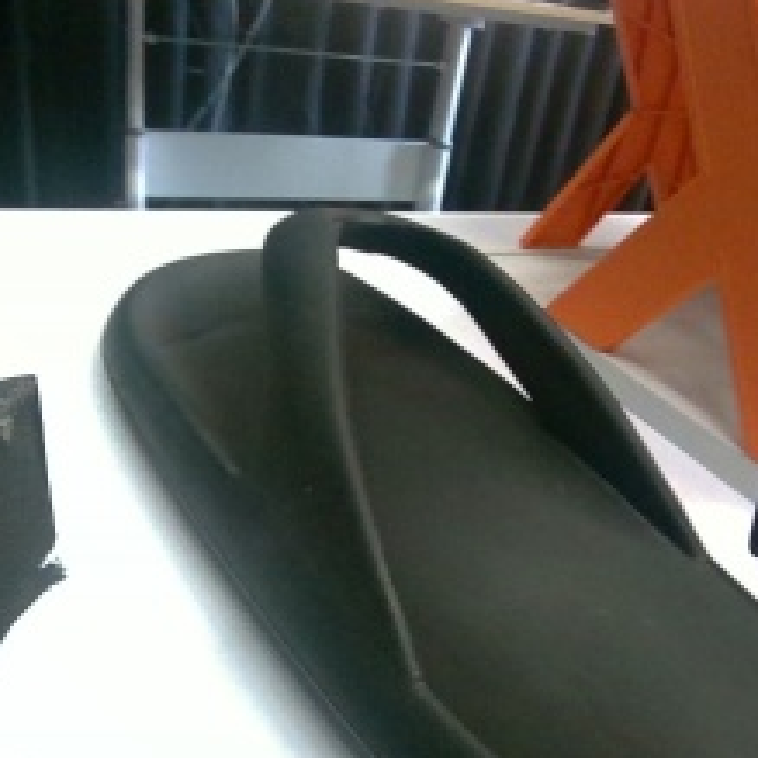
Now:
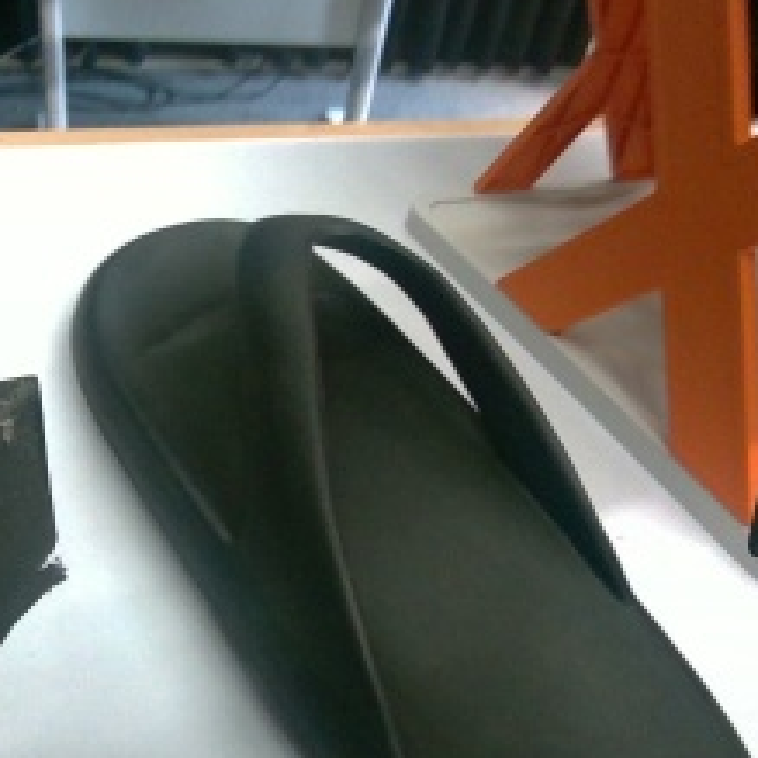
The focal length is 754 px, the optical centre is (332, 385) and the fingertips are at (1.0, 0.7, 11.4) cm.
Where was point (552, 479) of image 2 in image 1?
[606, 439]
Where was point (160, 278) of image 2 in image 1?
[195, 288]
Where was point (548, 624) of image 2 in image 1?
[607, 579]
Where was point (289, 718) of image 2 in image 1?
[313, 684]
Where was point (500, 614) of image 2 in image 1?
[546, 562]
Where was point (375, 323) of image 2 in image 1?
[414, 326]
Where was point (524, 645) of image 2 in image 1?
[576, 592]
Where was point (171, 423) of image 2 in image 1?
[196, 396]
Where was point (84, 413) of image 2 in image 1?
[110, 407]
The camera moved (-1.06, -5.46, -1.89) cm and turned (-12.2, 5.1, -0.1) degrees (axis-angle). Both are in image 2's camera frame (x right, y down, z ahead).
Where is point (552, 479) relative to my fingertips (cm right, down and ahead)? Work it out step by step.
Same point in image 1: (606, 439)
Lens distortion: small
With the camera's turn undone = (606, 439) rotated by (12.2, -5.1, 0.1) degrees = (534, 279)
Shift in y = 279 - 479 = -200 px
Pixels from centre = 279 - 385 = -106 px
Depth = (focal length * move down - pixels from centre * move ahead) / shift = (754 * (-5.46) - (-106) * (-1.89)) / (-200) = (-4116.84 - 200.34) / (-200) = -4317.18 / (-200) = 21.6 cm
Right of the camera = (x - centre x) * depth / focal length = (552 - 332) * 21.6 / 754 = 6.3 cm
Down from the camera = (y - centre y) * depth / focal length = (479 - 385) * 21.6 / 754 = 2.7 cm
Offset = (right, down, depth) - fingertips = (6.3, 2.7, 21.6) - (1.0, 0.7, 11.4) = (5.3, 2.0, 10.2) cm
Between the fingers? no
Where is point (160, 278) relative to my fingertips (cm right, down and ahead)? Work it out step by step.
Same point in image 1: (195, 288)
Lens distortion: small
With the camera's turn undone = (195, 288) rotated by (12.2, -5.1, 0.1) degrees = (115, 113)
Shift in y = 113 - 278 = -165 px
Pixels from centre = 113 - 385 = -272 px
Depth = (focal length * move down - pixels from centre * move ahead) / shift = (754 * (-5.46) - (-272) * (-1.89)) / (-165) = (-4116.84 - 514.08) / (-165) = -4630.92 / (-165) = 28.1 cm
Right of the camera = (x - centre x) * depth / focal length = (160 - 332) * 28.1 / 754 = -6.4 cm
Down from the camera = (y - centre y) * depth / focal length = (278 - 385) * 28.1 / 754 = -4.0 cm
Offset = (right, down, depth) - fingertips = (-6.4, -4.0, 28.1) - (1.0, 0.7, 11.4) = (-7.4, -4.7, 16.7) cm
Between the fingers? no
